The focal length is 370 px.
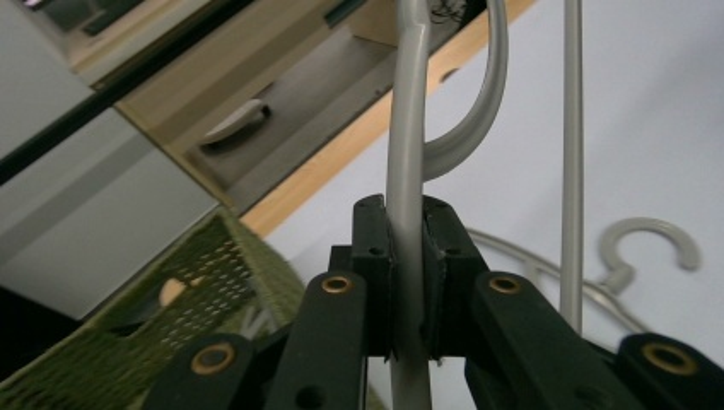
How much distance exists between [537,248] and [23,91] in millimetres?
1373

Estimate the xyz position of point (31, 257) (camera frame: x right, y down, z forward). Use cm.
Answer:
(-106.7, 16.8, 118.5)

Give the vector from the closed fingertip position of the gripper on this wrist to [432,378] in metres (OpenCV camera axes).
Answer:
(0.048, 0.136, 0.191)

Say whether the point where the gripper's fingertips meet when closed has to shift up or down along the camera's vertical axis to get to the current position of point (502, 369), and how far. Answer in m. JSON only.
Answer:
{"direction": "down", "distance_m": 0.019}

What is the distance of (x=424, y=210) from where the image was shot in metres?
0.102

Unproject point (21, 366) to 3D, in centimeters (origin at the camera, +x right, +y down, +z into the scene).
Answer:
(-94.4, 44.7, 102.1)

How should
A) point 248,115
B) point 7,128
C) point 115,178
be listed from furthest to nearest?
point 248,115, point 115,178, point 7,128

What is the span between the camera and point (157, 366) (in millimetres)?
404

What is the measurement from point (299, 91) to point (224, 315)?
173.8cm

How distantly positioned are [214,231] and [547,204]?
33.1 cm

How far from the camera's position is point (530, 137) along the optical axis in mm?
419

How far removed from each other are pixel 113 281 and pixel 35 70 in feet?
2.439

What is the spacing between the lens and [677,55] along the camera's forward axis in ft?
1.332

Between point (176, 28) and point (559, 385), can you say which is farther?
point (176, 28)

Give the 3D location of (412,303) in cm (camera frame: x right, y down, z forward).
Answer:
(1.2, 2.3, 8.7)

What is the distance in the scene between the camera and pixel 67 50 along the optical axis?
1194mm

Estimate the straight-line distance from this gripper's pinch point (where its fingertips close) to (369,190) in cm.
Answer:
35.5

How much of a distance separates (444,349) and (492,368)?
0.015m

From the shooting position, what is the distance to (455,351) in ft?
0.267

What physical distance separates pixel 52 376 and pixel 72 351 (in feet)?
0.097

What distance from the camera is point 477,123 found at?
0.445 feet

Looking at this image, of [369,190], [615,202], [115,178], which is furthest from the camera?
[115,178]

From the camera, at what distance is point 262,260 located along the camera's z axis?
333 millimetres

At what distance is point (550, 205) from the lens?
0.358 m

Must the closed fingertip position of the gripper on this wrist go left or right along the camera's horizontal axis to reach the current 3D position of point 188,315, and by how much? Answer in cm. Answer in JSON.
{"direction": "left", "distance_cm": 19.8}

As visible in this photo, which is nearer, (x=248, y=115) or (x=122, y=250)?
(x=122, y=250)
